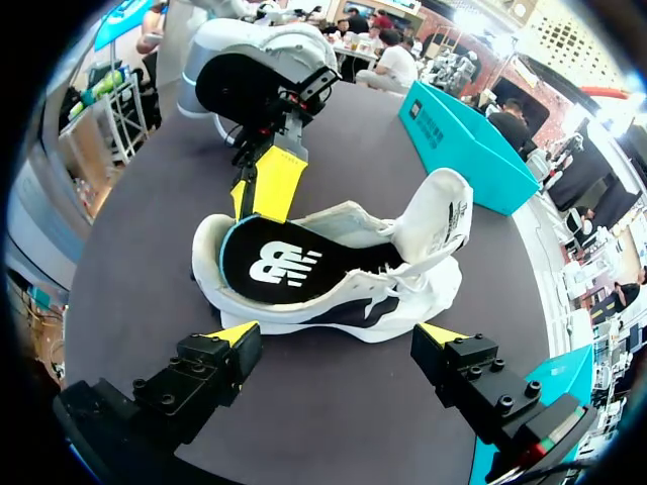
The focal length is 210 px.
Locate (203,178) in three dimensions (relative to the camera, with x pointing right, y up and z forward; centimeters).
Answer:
(-21.0, 11.0, 27.2)

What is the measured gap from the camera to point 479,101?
2614 millimetres

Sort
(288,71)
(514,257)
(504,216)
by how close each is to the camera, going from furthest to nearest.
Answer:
1. (504,216)
2. (514,257)
3. (288,71)

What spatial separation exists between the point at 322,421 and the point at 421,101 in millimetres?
666

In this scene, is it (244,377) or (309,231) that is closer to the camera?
(244,377)

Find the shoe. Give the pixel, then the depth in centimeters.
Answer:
(345, 303), 15.1 centimeters

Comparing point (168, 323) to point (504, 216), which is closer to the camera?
point (168, 323)

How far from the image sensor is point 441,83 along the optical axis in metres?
2.949

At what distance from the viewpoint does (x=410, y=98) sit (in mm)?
477

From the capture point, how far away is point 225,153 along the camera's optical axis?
1.012 feet

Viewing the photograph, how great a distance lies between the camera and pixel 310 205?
294mm

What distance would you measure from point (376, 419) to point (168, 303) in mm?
267

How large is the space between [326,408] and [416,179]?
1.354 ft

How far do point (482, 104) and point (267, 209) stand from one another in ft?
14.741

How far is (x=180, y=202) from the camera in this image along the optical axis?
24.2cm

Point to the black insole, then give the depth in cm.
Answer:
[291,265], 15.9 cm

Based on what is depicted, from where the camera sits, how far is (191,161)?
0.929 feet

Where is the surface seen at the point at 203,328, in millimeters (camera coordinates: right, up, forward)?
(-142, -85, 181)

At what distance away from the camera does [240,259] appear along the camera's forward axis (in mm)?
134
